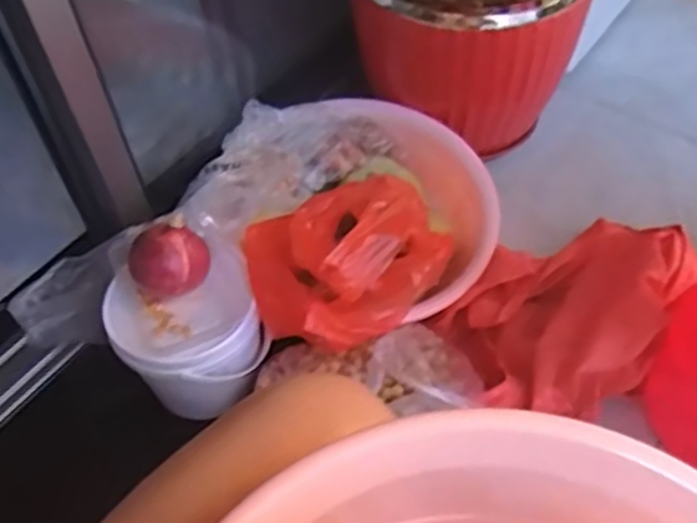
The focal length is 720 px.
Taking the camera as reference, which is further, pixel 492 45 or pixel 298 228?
pixel 492 45

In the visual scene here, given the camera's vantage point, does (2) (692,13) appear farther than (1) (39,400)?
Yes

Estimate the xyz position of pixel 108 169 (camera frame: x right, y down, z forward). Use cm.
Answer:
(-33.3, -12.7, 100.7)

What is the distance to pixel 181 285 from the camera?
74.6 cm

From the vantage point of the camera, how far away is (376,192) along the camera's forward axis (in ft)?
2.294

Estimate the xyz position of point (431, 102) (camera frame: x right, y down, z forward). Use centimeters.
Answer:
(11.6, -22.2, 101.5)

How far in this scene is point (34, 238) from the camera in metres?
1.040

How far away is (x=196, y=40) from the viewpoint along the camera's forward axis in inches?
42.46

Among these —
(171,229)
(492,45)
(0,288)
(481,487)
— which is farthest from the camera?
(0,288)

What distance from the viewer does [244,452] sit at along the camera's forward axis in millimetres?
417

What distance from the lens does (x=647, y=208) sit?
1050 millimetres

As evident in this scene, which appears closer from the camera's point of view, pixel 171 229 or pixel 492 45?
pixel 171 229

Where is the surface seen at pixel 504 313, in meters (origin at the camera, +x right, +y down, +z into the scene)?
(0.178, 0.059, 0.827)

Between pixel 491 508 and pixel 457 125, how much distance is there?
2.365 feet

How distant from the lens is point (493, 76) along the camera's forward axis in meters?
0.924

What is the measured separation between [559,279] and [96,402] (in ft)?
1.926

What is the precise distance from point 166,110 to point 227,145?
145 mm

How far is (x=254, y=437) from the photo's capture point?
419 mm

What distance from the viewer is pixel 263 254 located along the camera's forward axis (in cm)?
77.0

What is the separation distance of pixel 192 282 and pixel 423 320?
0.868 feet

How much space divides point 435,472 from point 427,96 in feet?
2.433

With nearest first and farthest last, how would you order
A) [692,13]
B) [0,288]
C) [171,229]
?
[171,229] < [0,288] < [692,13]

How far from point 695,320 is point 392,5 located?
1.745ft
